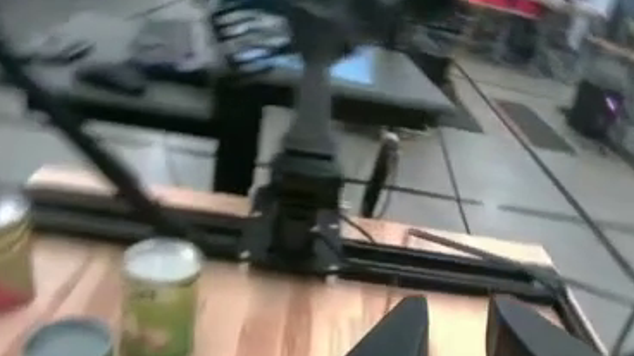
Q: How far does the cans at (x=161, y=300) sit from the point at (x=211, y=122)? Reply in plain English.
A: Around 62.3 centimeters.
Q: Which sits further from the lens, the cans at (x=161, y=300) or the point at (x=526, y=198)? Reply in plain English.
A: The point at (x=526, y=198) is deeper.
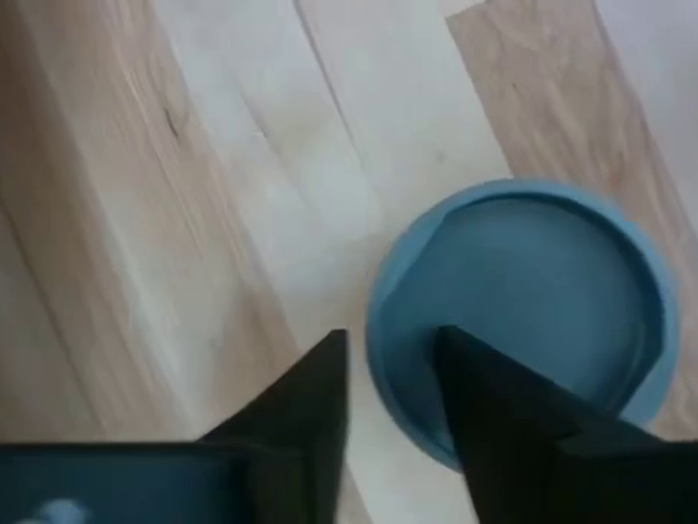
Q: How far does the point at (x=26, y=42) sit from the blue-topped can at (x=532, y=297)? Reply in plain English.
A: Around 18.1 centimeters.
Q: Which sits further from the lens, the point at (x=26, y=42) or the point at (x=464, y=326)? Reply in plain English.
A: The point at (x=26, y=42) is deeper.
